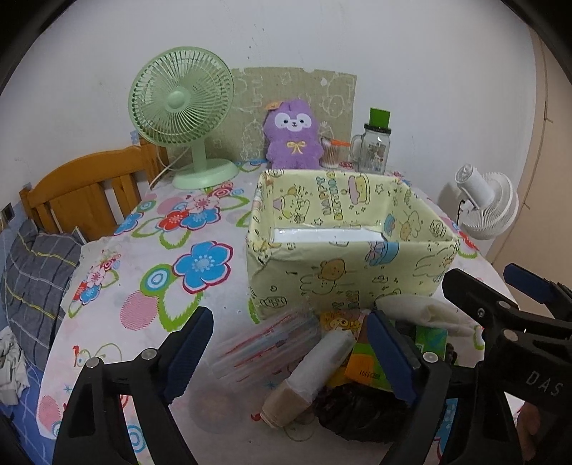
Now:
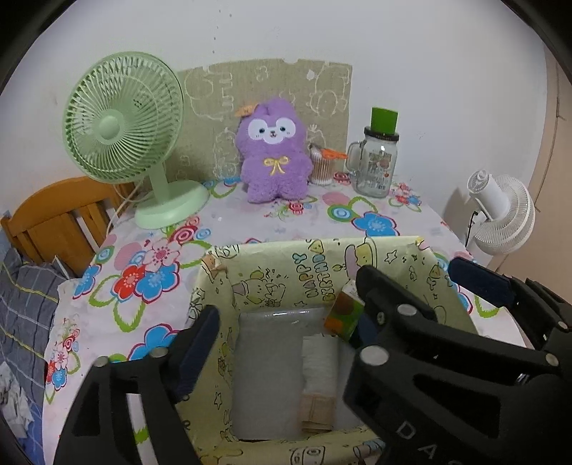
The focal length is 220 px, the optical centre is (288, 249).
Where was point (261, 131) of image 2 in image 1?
[285, 121]
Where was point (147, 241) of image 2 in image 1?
[189, 196]
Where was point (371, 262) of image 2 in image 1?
[366, 190]
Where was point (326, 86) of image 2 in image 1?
[335, 91]
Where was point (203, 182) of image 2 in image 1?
[233, 161]
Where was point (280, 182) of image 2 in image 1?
[298, 160]
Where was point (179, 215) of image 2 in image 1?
[215, 181]
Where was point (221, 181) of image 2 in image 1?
[247, 162]
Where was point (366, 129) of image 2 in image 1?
[366, 124]
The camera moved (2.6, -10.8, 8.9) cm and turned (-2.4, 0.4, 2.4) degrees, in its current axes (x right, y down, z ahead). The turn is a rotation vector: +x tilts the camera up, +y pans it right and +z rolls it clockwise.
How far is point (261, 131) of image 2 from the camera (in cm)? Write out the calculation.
Same point in image 1: (285, 121)
Lens distortion: too large to triangulate
Depth ≈ 36.3 cm
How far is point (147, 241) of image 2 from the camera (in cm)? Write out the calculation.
Same point in image 1: (189, 196)
Lens distortion: too large to triangulate
Depth ≈ 32.7 cm
